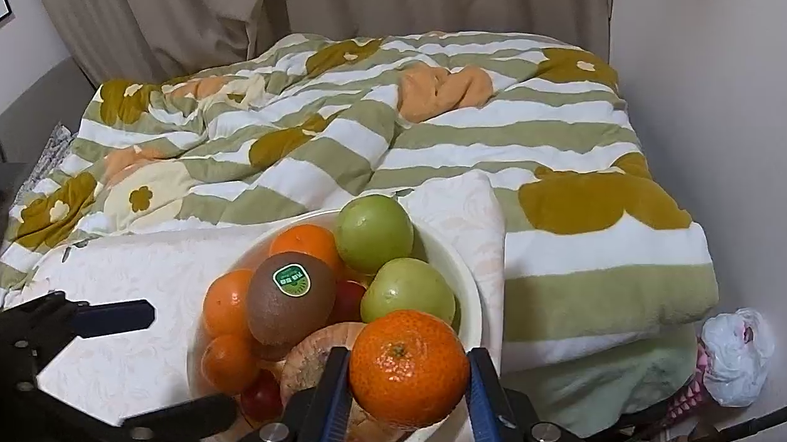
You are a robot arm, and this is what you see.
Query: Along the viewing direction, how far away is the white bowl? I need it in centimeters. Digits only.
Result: 25.8
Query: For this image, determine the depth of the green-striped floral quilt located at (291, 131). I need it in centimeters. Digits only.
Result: 74.2
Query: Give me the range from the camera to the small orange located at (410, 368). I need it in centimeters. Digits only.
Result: 10.0
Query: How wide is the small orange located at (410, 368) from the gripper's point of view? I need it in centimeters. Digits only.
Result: 3.4
